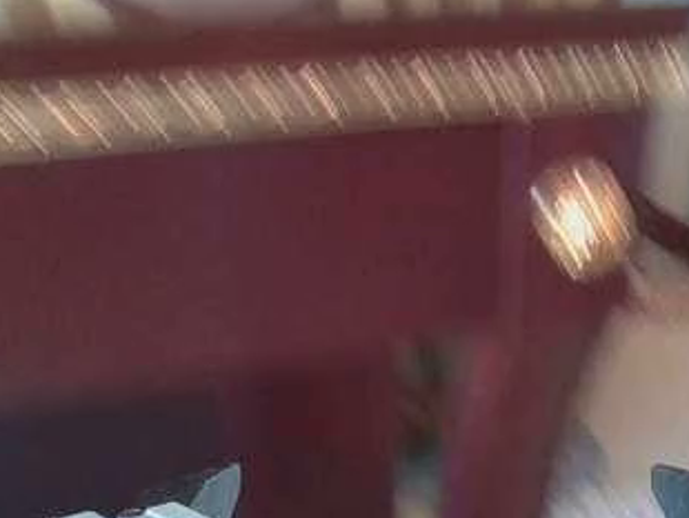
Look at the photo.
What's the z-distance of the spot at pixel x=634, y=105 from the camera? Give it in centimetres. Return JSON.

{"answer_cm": 36.4}

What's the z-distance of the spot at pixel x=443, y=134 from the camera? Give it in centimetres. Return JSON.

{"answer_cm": 34.7}

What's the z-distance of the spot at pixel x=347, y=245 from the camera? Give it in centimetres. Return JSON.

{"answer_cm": 35.8}

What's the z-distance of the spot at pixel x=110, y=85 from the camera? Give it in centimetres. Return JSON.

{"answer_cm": 31.0}

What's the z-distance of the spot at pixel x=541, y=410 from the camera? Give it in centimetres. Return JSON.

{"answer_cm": 45.5}

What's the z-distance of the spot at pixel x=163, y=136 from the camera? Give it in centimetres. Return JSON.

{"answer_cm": 32.0}

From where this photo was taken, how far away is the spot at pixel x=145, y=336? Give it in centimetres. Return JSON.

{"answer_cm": 35.2}

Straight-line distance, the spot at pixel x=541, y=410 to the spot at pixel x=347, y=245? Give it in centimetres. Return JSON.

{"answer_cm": 16.6}

